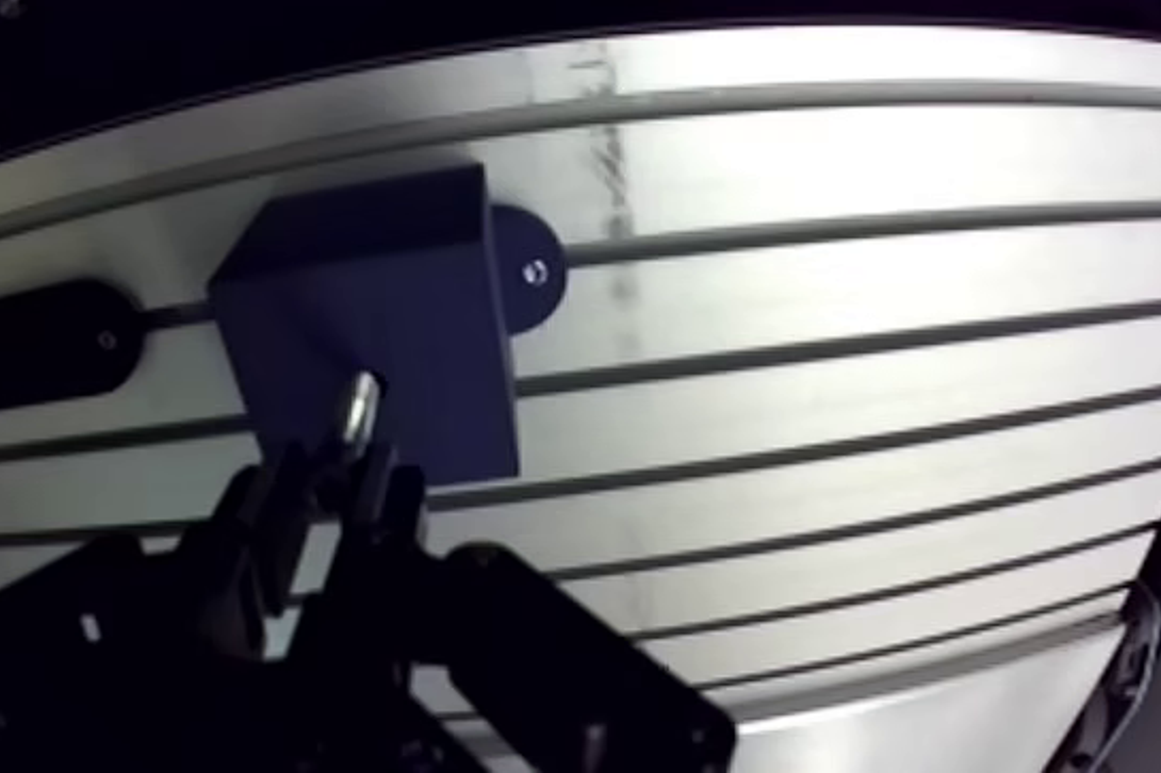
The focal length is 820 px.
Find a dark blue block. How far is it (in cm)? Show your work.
Location: (356, 280)
Opposite edges: (231, 359), (501, 320)
Size in the image = sqrt((501 - 231)^2 + (359 - 320)^2) = 273 px
True size: about 7.4 cm
Distance = focal length * true size / size in the image = 820 * 7.4 / 273 = 22.2 cm
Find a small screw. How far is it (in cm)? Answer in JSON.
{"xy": [535, 271], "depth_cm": 26.8}
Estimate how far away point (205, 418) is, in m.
0.321
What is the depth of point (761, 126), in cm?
25.1
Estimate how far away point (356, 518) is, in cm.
14.2
